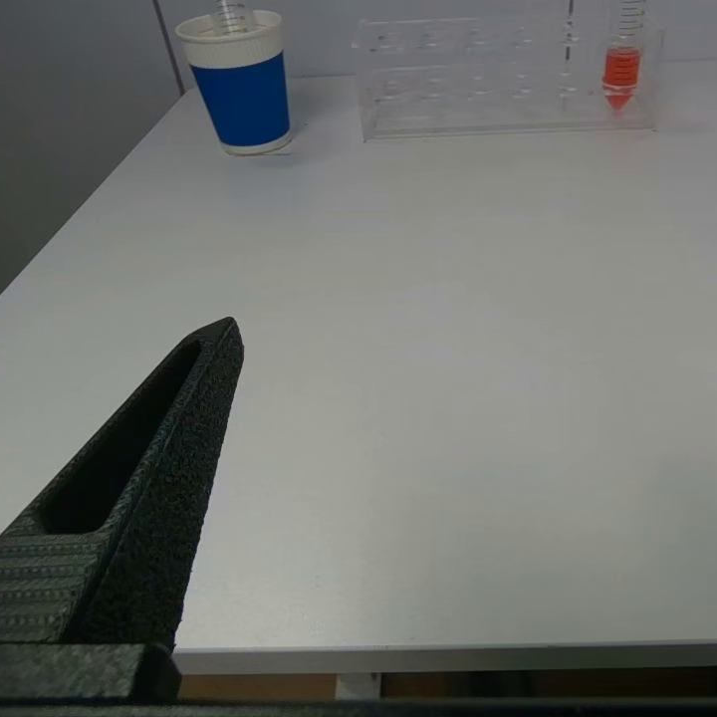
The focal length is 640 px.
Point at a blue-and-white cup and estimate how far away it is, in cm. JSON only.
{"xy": [244, 84], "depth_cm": 48.7}
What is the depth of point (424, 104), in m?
0.545
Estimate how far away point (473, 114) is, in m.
0.544
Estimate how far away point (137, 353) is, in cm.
34.4
